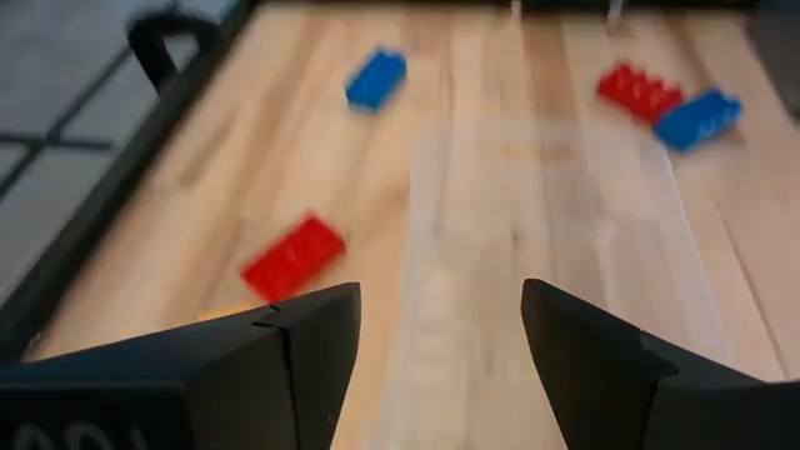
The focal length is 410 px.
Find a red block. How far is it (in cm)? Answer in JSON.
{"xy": [294, 255], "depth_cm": 26.3}
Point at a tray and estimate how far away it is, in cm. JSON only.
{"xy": [549, 250], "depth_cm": 27.9}
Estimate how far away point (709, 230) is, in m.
0.282
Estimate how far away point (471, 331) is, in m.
0.247
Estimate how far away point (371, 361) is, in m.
0.239
